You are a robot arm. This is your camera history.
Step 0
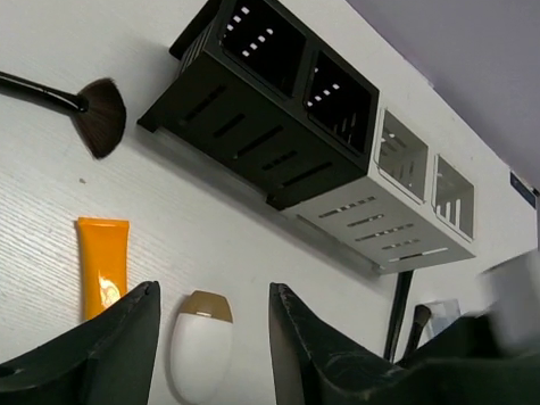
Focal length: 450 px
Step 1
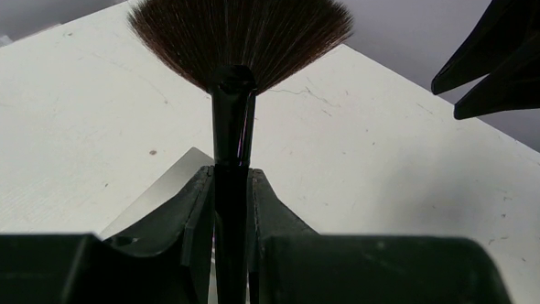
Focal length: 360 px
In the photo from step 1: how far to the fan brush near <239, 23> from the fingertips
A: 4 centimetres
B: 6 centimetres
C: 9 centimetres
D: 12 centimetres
B: 6 centimetres
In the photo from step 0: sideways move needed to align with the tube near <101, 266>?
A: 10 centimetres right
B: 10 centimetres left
B: 10 centimetres left
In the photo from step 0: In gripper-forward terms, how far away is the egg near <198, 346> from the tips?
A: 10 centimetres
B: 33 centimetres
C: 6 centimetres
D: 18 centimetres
A: 10 centimetres
